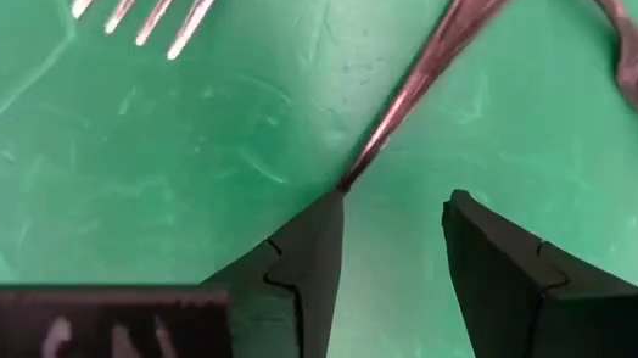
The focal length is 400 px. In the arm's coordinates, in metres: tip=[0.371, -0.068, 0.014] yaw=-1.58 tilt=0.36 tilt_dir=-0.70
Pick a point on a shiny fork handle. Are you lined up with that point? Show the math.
Shiny fork handle: at (449, 35)
Where the gripper would land: (377, 194)
Gap right in the image ≈ 0.021 m
Gap up in the image ≈ 0.049 m
Image right, in the arm's axes = (cos(yaw), sin(yaw)) = (cos(-1.58), sin(-1.58)) = (-0.009, -1.000)
Image up, in the arm's axes = (-sin(yaw), cos(yaw)) = (1.000, -0.009)
Move = gap right × image right + gap up × image up = 0.021 × (-0.009, -1.000) + 0.049 × (1.000, -0.009) = (0.049, -0.021) m
Goal = tip + move = (0.371, -0.068) + (0.049, -0.021) = (0.420, -0.089) m
Distance to move = √(0.049² + (-0.021)²) = 0.053 m
Lined up (within 0.02 m)? 0.053 ≥ 0.02, so no
